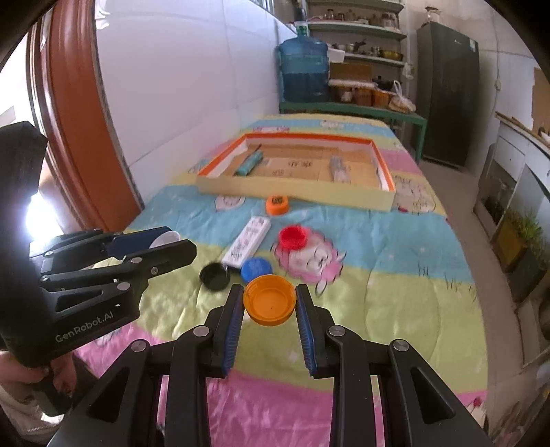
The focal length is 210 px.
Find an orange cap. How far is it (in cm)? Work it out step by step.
Location: (270, 297)
Edges: (269, 274), (269, 326)
Size in pixels = 326 - 274 = 52 px
Physical size ≈ 2.8 cm
Distance = focal length × physical size / size in pixels = 210 × 2.8 / 52 = 11.3 cm
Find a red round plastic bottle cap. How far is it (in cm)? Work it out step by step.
Location: (293, 238)
Edges: (278, 239), (307, 236)
Size in pixels = √((307 - 278)² + (239 - 236)²) = 29 px
Physical size ≈ 3.2 cm
Distance = focal length × physical size / size in pixels = 210 × 3.2 / 29 = 23.2 cm
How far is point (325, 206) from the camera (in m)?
0.277
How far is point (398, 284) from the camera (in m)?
0.181
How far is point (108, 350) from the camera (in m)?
0.145
